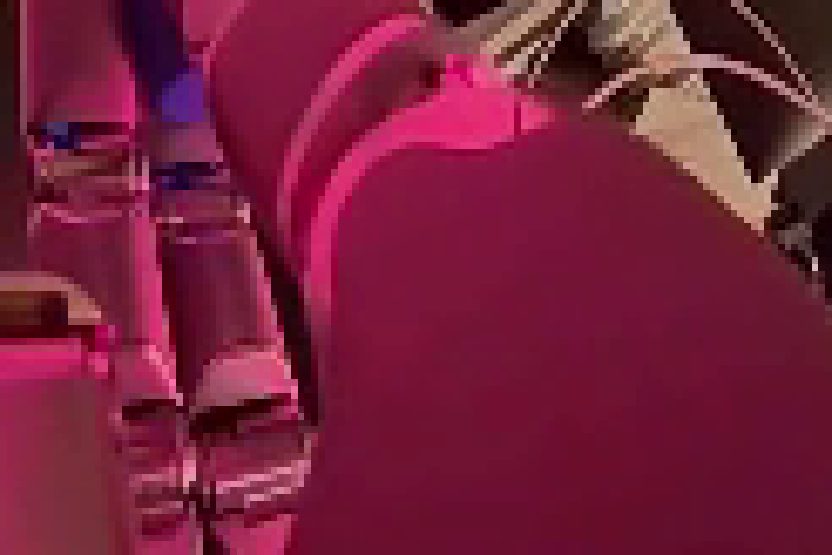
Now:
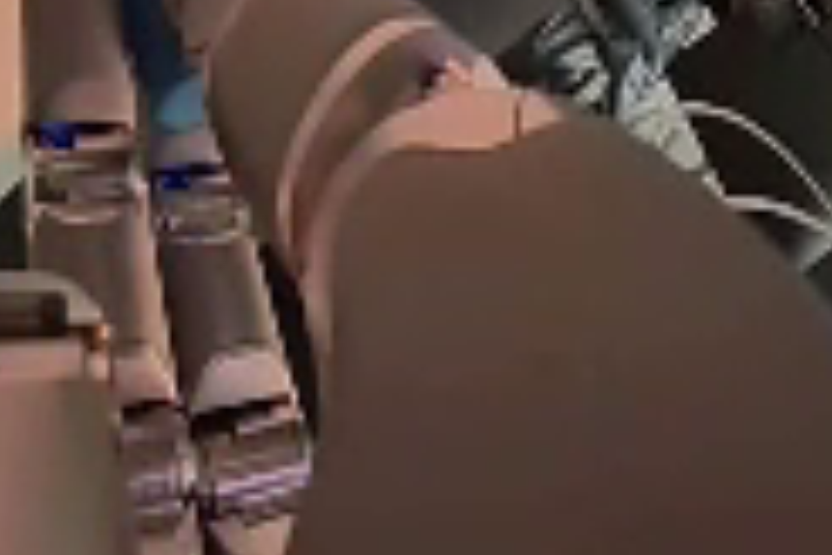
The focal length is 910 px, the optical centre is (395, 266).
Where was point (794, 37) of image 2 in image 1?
out of view
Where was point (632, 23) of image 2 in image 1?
out of view
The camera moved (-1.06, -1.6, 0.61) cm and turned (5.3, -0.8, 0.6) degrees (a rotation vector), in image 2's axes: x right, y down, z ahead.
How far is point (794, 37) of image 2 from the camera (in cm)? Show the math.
Same point in image 1: out of view, so can't triangulate
Estimated depth ≈ 139.8 cm
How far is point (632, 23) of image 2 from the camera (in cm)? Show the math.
Same point in image 1: out of view, so can't triangulate
Estimated depth ≈ 126.7 cm
